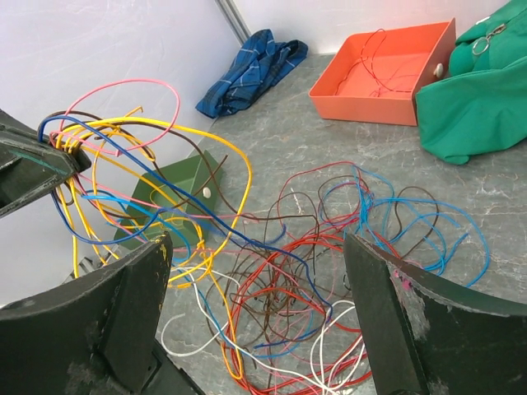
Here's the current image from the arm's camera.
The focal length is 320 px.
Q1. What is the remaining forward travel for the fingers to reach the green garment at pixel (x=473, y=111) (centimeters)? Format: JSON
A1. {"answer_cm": 26.9}

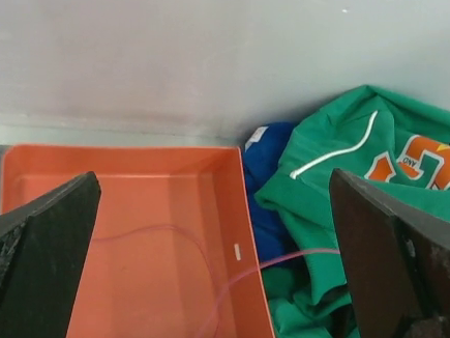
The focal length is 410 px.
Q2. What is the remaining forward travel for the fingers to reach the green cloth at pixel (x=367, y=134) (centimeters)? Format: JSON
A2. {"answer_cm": 17.2}

